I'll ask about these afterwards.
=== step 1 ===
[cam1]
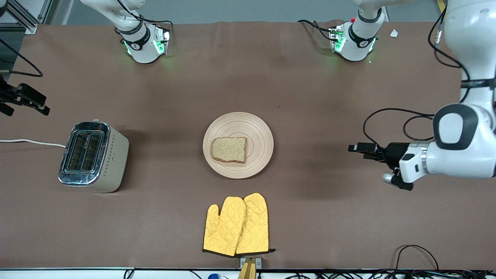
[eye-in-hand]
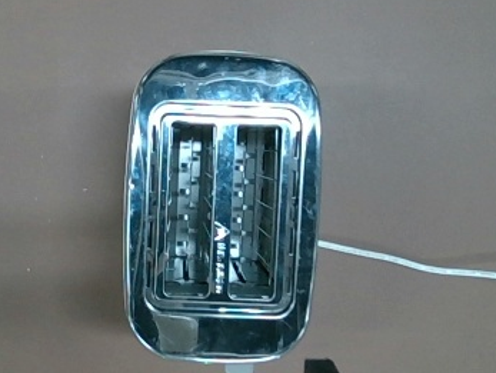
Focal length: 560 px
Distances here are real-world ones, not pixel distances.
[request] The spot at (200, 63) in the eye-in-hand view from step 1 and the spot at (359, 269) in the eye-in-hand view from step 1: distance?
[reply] ~13.0 inches
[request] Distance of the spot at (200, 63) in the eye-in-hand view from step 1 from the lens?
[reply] 17.0 inches, roughly.
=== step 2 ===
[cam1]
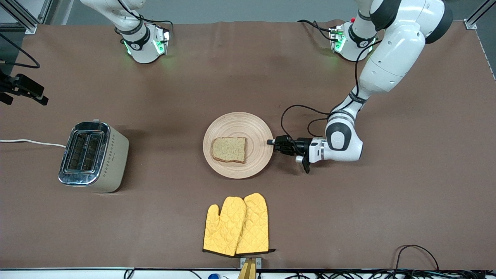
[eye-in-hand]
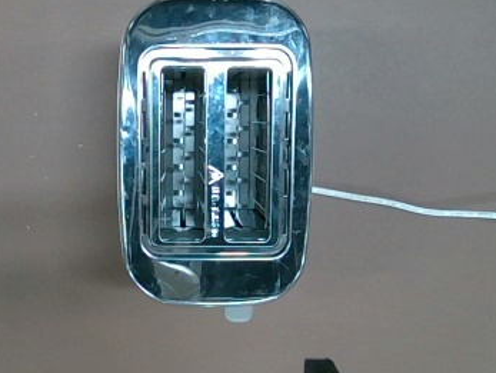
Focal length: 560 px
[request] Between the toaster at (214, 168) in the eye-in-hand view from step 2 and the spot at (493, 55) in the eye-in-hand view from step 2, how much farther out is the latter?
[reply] The gap is 8.1 inches.
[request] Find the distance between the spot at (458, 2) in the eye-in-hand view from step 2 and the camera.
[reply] It's 24.9 inches away.
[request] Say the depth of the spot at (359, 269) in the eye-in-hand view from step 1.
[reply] Estimated at 25.5 inches.
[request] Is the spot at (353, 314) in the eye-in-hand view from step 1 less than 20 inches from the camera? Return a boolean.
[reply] False
